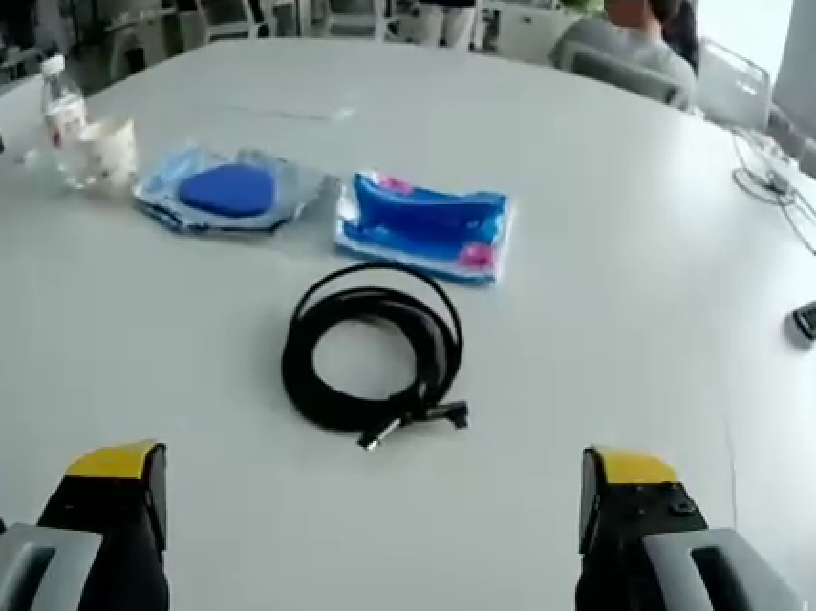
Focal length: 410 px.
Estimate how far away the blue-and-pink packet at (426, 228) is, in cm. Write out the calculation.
Real size ≈ 14.2 cm
Edge pixels: (334, 214), (506, 241)
Size in pixels = √((506 − 334)² + (241 − 214)²) = 174 px
Depth = focal length × real size ÷ size in pixels = 410 × 14.2 ÷ 174 = 33.5 cm
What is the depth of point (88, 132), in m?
0.380
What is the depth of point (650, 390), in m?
0.220
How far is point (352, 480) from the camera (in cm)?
19.0
